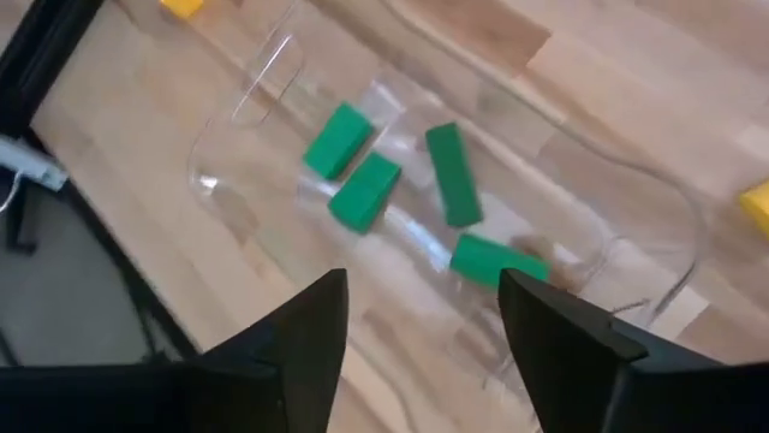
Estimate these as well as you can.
Homework: in the wrist camera image, how far above or below the gripper axis is the green block located at (349, 128)? In centimeters, please. Tell me briefly.
Target offset 1 cm up.
Determine if the end effector, advanced 50 cm along its pointing direction, would still be short of the green block located at (349, 128).
Nope
Estimate the left/right move needed to align the gripper with the green block located at (349, 128). In centimeters, please. Tell me briefly.
Probably 5 cm left.
